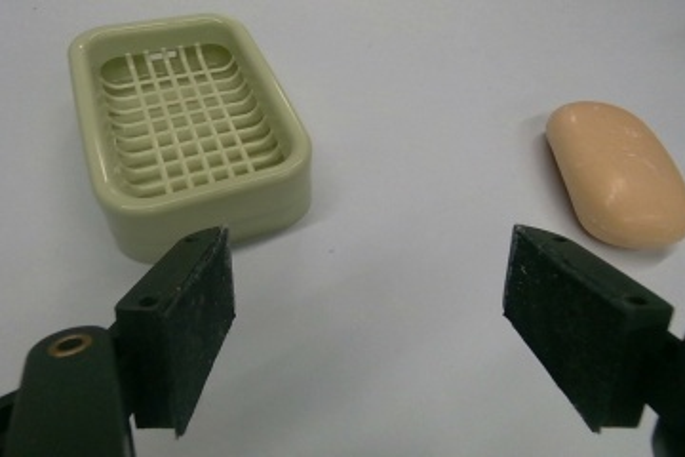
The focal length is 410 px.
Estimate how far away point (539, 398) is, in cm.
15.4
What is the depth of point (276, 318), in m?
0.161
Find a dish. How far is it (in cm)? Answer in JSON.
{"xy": [189, 134], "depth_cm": 19.4}
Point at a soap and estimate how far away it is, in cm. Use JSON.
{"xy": [619, 172], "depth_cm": 19.1}
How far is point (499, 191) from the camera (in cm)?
21.1
